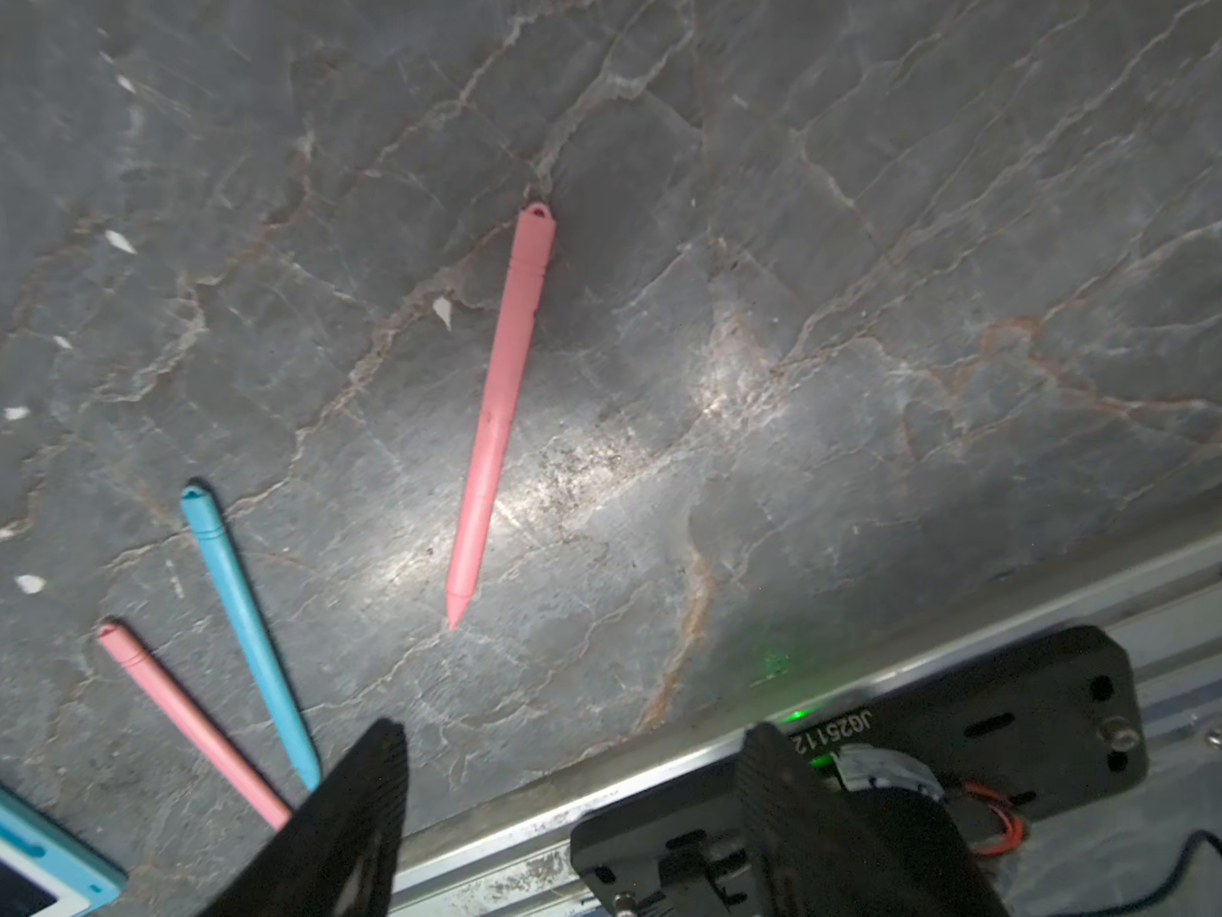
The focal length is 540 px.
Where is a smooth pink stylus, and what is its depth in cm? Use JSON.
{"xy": [537, 225], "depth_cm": 12.7}
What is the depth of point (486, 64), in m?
0.119
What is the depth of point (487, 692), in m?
0.186
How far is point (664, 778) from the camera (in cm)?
20.1
